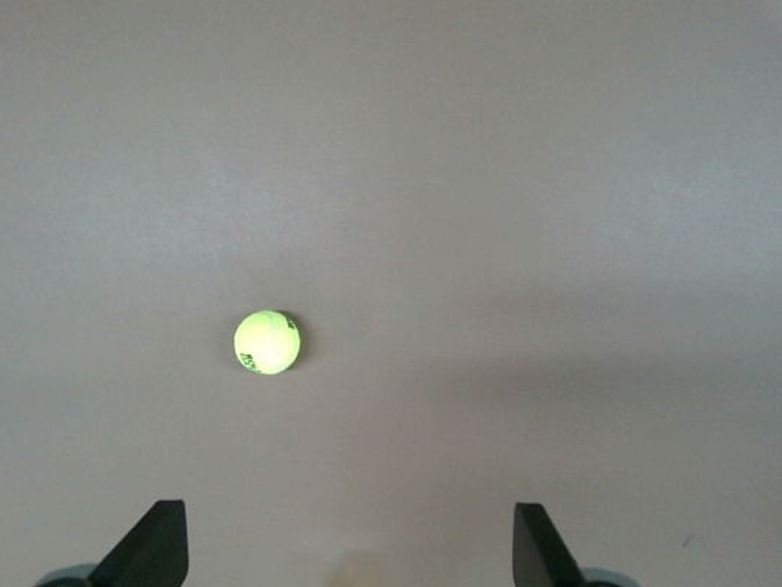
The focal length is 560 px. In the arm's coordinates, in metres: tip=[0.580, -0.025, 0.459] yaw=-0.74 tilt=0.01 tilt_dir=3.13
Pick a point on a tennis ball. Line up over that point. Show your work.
Tennis ball: at (267, 339)
Going straight down, the gripper lands at: (379, 341)
Error right in the picture ≈ -0.115 m
Error up in the picture ≈ 0.010 m
Picture right, in the arm's axes = (cos(yaw), sin(yaw)) = (cos(-0.74), sin(-0.74)) = (0.738, -0.674)
Picture up, in the arm's axes = (-sin(yaw), cos(yaw)) = (0.674, 0.738)
Move = error right * picture right + error up * picture up = -0.115 * (0.738, -0.674) + 0.010 * (0.674, 0.738) = (-0.078, 0.085) m
Goal = tip + move = (0.580, -0.025) + (-0.078, 0.085) = (0.502, 0.060) m
Distance to move = sqrt((-0.078)^2 + 0.085^2) = 0.115 m
Lined up before moving (within 0.02 m)? 0.115 >= 0.02, so no
